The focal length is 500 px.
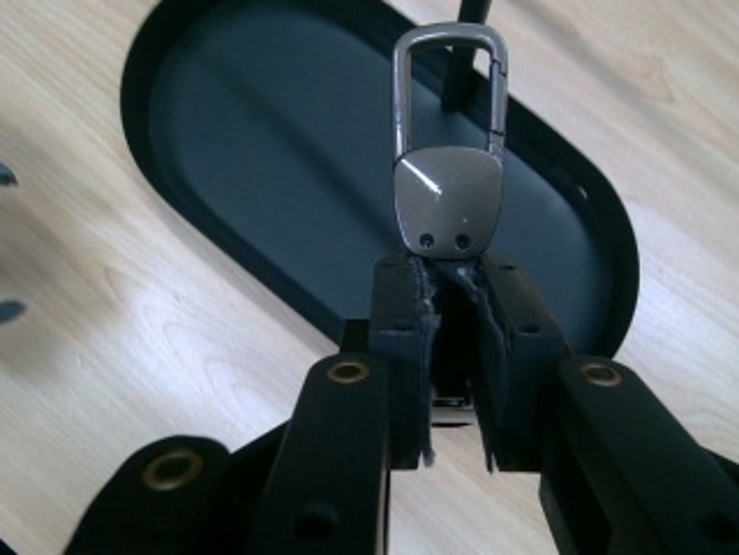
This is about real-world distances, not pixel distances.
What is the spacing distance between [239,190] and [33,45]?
0.486ft

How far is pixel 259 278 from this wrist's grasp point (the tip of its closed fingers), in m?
0.178

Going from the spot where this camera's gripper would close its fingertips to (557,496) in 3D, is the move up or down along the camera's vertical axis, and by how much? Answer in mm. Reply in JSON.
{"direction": "down", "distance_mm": 25}

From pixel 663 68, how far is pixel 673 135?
41 millimetres

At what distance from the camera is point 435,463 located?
0.267 metres

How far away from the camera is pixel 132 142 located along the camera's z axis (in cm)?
27.2

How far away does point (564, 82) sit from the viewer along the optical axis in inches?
11.21

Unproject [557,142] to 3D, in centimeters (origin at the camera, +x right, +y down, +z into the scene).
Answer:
(9.8, -7.0, 25.5)

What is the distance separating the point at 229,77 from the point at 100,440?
0.692 feet

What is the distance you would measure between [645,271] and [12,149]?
1.190 feet

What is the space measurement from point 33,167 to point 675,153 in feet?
1.198

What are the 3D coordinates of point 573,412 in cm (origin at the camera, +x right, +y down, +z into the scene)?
(2.7, 1.8, 6.4)

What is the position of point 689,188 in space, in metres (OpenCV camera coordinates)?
(0.184, -0.051, 0.275)

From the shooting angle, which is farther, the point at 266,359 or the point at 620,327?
the point at 266,359

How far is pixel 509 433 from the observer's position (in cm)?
7.8

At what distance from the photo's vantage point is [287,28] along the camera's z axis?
0.291 meters

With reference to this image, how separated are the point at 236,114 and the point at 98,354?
15.2 cm

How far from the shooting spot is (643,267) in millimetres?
272

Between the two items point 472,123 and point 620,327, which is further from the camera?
point 472,123

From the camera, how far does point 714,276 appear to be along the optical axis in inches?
10.62

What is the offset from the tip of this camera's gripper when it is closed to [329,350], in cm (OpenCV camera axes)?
(-3.8, 3.3, 16.4)

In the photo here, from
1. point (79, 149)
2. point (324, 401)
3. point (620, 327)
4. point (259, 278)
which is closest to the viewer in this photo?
point (324, 401)

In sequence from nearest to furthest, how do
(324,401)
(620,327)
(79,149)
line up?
(324,401)
(620,327)
(79,149)

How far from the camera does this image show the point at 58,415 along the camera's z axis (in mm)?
279

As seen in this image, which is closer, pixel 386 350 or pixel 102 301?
pixel 386 350

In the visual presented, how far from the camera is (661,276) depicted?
0.271 m

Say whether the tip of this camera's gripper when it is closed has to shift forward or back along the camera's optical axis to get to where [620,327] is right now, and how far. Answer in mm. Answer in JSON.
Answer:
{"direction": "forward", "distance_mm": 135}
